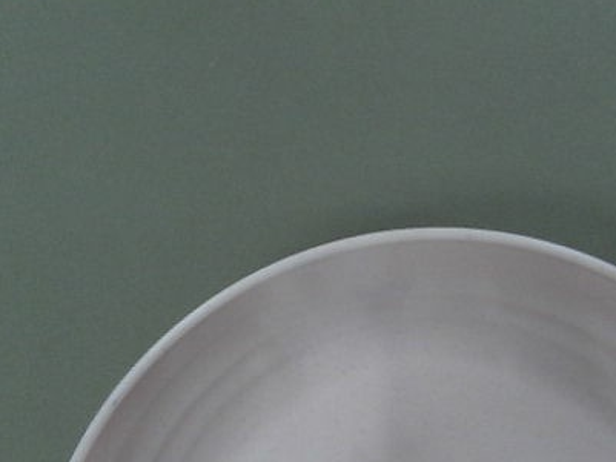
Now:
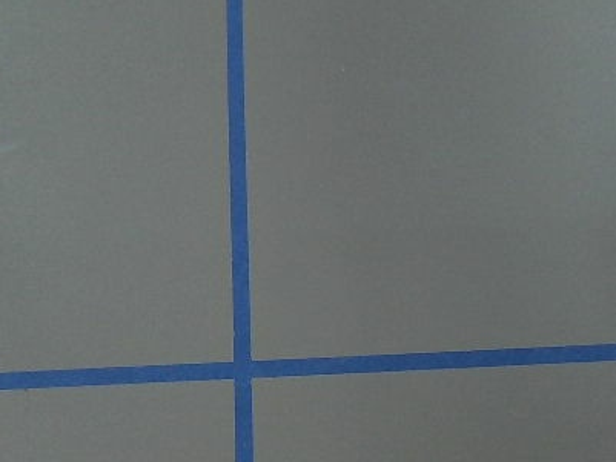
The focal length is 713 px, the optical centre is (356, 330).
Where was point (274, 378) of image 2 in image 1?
out of view
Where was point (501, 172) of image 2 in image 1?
out of view
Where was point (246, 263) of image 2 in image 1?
out of view
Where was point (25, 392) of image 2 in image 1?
out of view
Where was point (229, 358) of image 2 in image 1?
out of view
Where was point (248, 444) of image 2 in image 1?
out of view
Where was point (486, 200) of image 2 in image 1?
out of view
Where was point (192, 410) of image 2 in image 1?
out of view
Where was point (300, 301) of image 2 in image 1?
out of view
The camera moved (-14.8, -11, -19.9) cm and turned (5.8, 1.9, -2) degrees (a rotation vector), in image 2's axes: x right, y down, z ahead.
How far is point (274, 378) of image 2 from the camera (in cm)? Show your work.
Match in image 1: out of view, so can't triangulate
Depth ≈ 41.7 cm
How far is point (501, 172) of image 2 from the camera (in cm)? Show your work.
Match in image 1: out of view, so can't triangulate
Depth ≈ 44.0 cm
